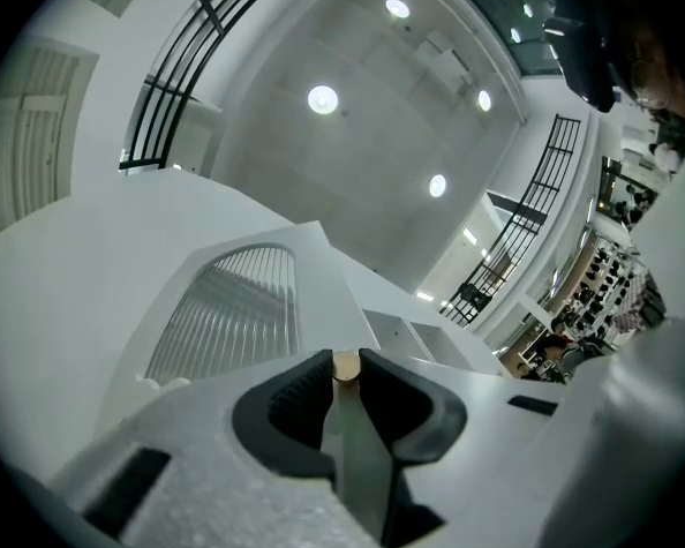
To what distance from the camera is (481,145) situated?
366.2cm

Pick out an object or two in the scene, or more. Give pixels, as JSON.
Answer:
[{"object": "small tan door knob", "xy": [345, 366]}, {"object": "slatted arched panel", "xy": [230, 309]}]

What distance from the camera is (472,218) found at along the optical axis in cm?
486.4

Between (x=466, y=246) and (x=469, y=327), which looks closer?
(x=469, y=327)

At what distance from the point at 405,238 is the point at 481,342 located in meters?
3.986

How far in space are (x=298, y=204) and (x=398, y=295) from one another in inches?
148.46

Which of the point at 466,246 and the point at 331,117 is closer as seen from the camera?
the point at 331,117

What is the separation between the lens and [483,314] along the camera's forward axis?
3.411m

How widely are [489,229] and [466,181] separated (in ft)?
7.179

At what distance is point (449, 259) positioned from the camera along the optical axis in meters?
5.585

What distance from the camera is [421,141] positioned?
12.038 feet

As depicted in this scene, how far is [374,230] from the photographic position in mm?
5084

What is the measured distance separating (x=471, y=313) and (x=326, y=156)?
569.9cm

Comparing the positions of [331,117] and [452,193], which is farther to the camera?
[452,193]

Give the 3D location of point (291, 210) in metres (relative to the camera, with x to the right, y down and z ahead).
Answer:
(-1.374, -1.688, 4.372)

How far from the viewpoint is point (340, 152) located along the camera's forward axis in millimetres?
3681

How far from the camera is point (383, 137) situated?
357.8 cm

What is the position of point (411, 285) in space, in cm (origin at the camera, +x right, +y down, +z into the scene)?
(246.6, 42.9, 601.7)
